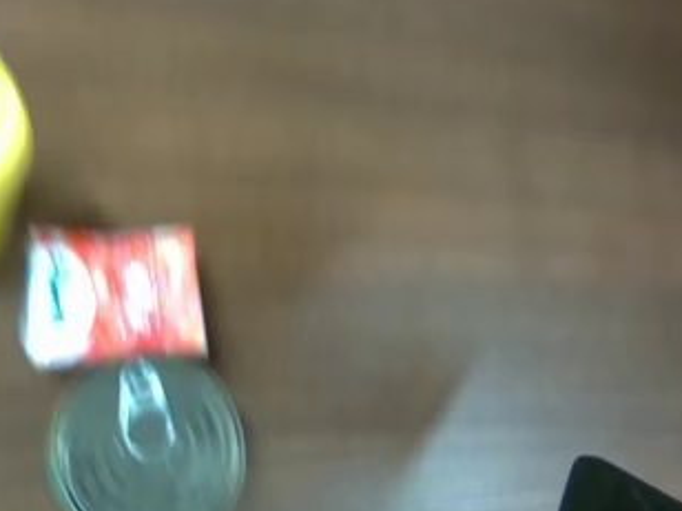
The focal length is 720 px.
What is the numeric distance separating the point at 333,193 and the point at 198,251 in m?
0.09

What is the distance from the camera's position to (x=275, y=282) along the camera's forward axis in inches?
13.90

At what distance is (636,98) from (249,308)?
340 mm

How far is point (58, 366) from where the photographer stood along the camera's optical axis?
0.29 meters

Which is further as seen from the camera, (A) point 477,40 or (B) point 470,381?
(A) point 477,40

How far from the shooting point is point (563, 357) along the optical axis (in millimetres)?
427

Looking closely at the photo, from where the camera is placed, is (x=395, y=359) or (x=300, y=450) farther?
(x=395, y=359)

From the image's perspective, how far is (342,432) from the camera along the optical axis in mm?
345

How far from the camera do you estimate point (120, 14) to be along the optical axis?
360mm

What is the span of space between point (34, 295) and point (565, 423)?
0.29 m

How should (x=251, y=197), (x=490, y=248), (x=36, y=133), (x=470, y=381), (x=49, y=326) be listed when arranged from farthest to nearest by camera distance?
(x=490, y=248) > (x=470, y=381) > (x=251, y=197) > (x=36, y=133) > (x=49, y=326)

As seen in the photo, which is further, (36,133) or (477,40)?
(477,40)

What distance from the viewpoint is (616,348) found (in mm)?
449

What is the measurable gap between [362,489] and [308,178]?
6.20 inches

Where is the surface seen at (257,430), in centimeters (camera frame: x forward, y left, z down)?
(32.4, 3.8, 7.9)

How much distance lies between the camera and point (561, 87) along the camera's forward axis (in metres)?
0.51

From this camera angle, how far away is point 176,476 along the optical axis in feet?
0.98

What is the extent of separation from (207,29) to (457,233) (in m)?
0.18

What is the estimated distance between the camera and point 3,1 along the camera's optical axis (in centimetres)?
32.9

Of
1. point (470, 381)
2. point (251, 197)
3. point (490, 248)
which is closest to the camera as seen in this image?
point (251, 197)

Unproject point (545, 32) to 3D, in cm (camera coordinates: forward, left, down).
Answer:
(51.7, -13.5, -15.1)

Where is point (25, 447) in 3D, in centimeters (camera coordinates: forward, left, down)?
(27.2, 12.6, 7.8)

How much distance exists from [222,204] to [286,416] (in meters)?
0.11
